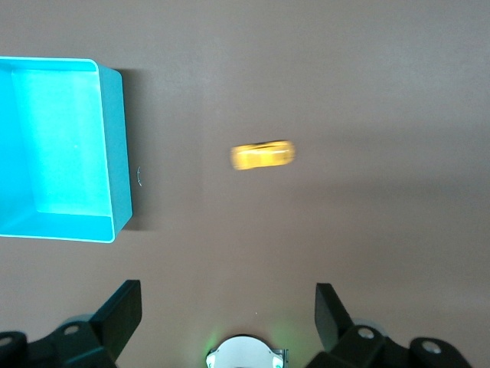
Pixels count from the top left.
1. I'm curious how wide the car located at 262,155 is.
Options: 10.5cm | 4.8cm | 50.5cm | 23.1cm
4.8cm
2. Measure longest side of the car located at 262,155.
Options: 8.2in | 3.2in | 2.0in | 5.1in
5.1in
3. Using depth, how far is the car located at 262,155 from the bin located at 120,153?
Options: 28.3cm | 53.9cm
28.3cm
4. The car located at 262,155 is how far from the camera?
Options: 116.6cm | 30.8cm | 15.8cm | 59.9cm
59.9cm
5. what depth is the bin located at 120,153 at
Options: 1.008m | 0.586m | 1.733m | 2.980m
0.586m
